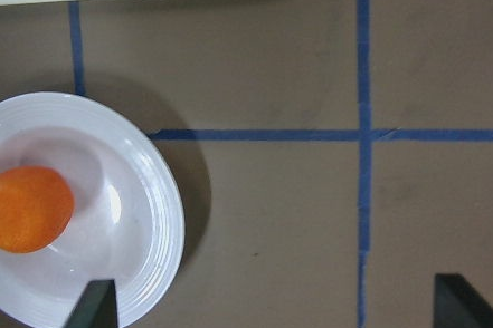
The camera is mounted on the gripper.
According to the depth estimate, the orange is 421 millimeters from the camera.
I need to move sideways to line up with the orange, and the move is 181 millimeters to the left.
